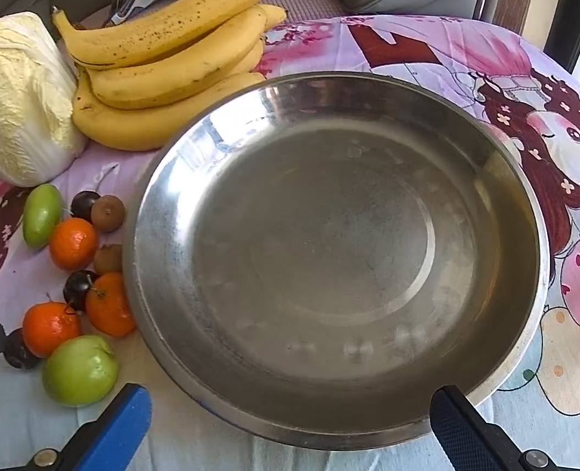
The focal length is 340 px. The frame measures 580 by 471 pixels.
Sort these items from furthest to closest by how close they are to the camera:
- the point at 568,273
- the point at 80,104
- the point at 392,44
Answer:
the point at 392,44 → the point at 80,104 → the point at 568,273

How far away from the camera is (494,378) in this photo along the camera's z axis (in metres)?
0.12

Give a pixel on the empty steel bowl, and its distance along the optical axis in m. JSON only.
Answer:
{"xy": [521, 209], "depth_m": 0.161}

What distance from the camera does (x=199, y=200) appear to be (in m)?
0.21

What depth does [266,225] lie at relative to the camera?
20.4 centimetres

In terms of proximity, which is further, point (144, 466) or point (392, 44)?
point (392, 44)

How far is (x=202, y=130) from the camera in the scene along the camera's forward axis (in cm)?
21.6

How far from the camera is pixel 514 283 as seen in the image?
0.15 m

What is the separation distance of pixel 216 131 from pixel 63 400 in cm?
19.4

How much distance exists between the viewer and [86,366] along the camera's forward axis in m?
0.14

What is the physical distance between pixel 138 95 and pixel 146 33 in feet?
0.17

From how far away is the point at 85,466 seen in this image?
5.5 cm

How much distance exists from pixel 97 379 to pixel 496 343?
7.97 inches

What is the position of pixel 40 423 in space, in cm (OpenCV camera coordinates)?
(-16.3, 11.3, 14.6)

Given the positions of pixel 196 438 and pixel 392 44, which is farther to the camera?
pixel 392 44

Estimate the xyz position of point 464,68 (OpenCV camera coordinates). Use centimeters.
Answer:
(17.6, -18.0, 28.4)

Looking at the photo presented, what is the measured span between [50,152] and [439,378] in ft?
1.08

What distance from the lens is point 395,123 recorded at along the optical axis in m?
0.23
